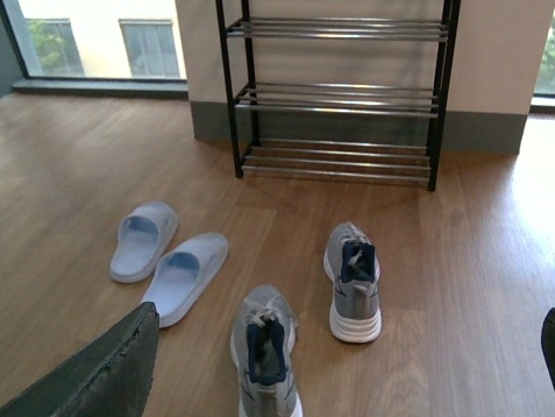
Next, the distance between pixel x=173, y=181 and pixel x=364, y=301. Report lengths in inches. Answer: That's roughly 27.6 inches.
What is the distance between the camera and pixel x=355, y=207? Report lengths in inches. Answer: Pixel x=355, y=207 sits about 43.4 inches away.
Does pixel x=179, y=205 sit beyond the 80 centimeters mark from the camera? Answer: Yep
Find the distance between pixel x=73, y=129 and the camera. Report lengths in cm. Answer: It's 159.7 centimeters away.
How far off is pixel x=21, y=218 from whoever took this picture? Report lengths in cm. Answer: That's 112.2 centimeters.
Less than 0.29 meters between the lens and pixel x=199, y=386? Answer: Nope
